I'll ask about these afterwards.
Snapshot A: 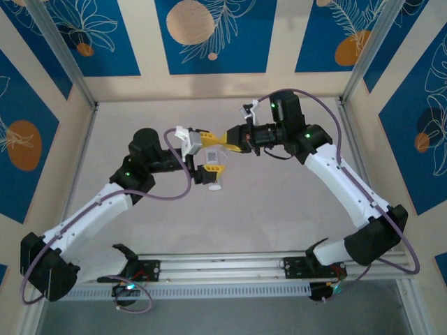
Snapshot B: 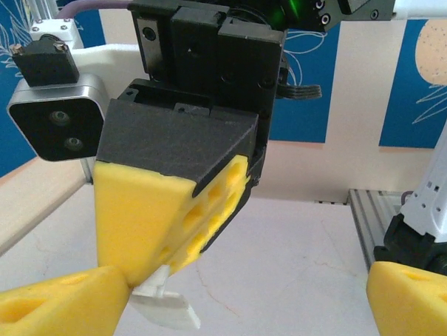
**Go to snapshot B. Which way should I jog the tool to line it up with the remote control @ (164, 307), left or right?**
left

